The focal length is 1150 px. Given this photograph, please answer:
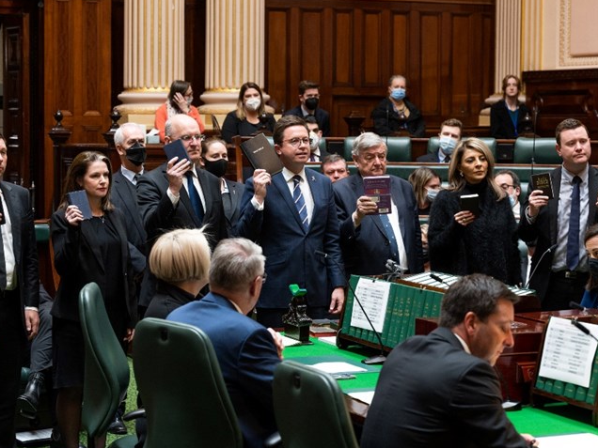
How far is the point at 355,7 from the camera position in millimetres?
12422

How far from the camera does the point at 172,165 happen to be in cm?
511

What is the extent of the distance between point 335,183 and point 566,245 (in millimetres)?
1115

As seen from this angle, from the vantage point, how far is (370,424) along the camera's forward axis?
2793 mm

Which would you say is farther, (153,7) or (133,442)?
(153,7)

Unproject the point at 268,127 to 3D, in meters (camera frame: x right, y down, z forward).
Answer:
(-0.24, -0.76, 9.03)

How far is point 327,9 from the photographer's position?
1234cm

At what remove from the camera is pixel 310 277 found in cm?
517

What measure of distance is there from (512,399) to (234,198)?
336 centimetres

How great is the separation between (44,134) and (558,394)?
28.4ft

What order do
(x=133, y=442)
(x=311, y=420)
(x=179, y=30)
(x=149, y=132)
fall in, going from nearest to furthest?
(x=311, y=420), (x=133, y=442), (x=149, y=132), (x=179, y=30)

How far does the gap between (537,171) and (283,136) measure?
8.90ft

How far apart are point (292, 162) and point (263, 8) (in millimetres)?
6393

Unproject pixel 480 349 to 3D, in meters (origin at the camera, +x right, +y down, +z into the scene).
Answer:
(0.45, 0.31, 2.82)

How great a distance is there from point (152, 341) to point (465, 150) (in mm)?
2186

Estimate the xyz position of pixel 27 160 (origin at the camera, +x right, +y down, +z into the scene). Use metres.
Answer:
(-2.63, -0.62, 11.19)

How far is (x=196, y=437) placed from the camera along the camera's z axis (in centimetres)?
317

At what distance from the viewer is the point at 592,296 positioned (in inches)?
170

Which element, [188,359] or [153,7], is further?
[153,7]

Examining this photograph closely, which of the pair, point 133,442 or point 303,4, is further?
point 303,4

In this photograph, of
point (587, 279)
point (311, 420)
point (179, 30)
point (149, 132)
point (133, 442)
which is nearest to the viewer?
point (311, 420)

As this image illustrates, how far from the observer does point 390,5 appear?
12.5 meters

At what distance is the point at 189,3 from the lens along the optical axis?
11.5 m
